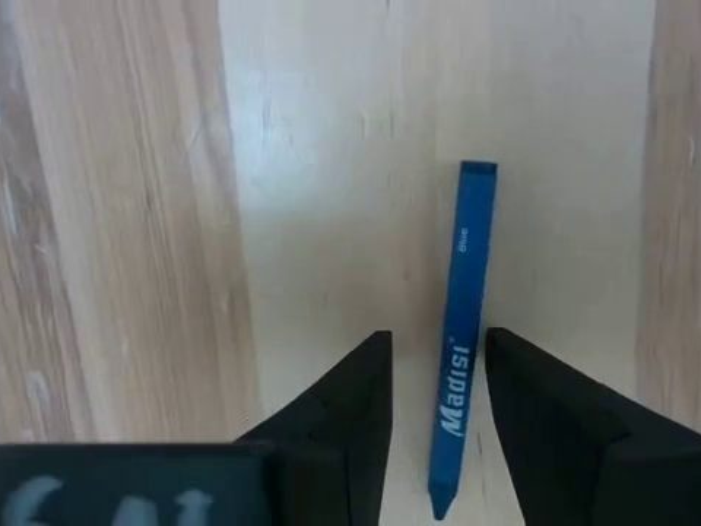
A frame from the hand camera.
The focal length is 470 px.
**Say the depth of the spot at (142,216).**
Somewhere near 10.9 cm.

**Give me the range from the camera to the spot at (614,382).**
The camera is 10.5 cm from the spot at (614,382).

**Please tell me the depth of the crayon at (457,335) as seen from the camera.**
About 10.2 cm.

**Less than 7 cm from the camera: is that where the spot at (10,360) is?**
Nope.

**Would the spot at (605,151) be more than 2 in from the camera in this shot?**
Yep.

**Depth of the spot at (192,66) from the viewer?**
10.1 cm, roughly.

